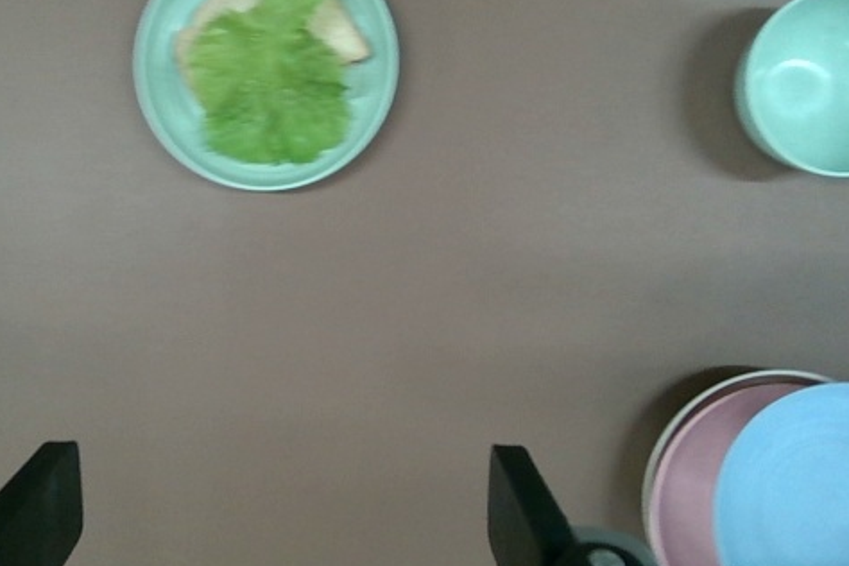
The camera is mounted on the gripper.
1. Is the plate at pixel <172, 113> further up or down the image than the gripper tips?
up
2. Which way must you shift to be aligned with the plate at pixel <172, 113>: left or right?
left
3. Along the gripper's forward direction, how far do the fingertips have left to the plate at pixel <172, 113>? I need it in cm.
39.4 centimeters
